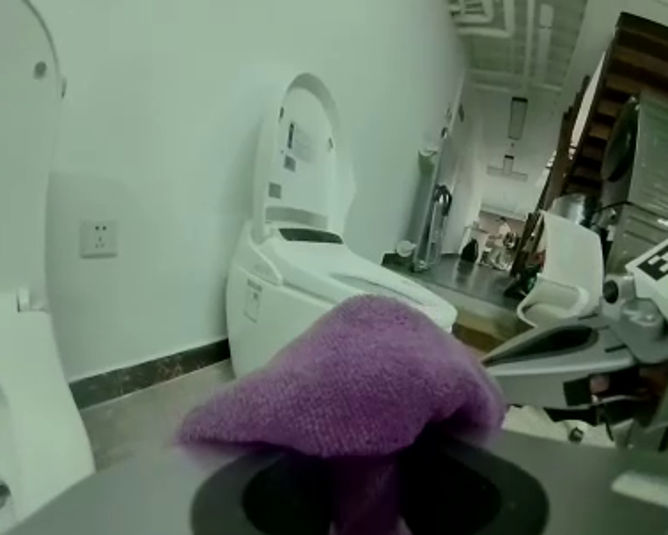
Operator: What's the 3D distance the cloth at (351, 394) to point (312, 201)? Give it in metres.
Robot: 0.854
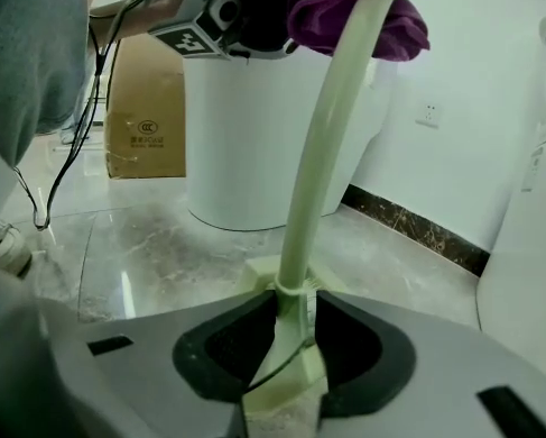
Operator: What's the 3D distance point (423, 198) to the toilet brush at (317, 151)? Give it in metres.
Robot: 0.632
